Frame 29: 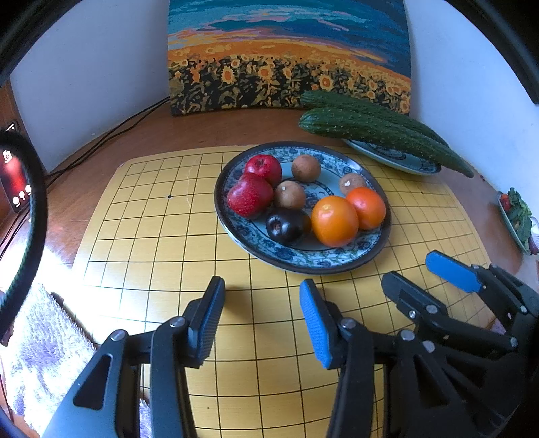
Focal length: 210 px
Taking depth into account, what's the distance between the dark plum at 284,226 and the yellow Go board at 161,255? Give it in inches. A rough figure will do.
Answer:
4 in
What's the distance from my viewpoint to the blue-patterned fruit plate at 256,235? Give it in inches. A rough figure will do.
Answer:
6 in
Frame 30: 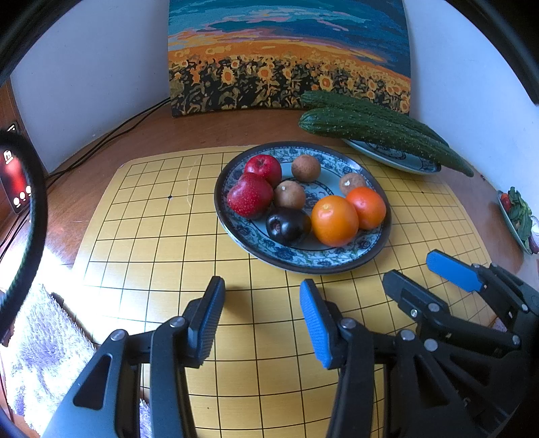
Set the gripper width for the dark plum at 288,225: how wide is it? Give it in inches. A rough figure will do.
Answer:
1 in
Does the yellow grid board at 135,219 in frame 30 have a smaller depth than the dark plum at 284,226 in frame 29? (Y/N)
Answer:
N
